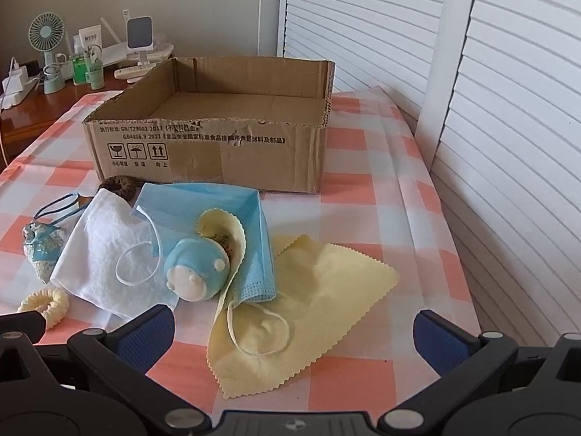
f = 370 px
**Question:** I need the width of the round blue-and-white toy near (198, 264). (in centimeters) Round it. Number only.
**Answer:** 4

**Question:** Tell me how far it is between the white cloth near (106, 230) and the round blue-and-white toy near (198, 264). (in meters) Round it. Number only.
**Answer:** 0.09

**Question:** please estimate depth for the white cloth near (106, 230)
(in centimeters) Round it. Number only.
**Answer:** 28

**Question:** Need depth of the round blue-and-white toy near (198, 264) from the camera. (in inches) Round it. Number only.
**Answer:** 10

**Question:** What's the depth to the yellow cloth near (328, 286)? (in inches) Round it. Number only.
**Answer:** 11

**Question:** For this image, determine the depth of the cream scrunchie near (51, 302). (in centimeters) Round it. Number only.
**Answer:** 25

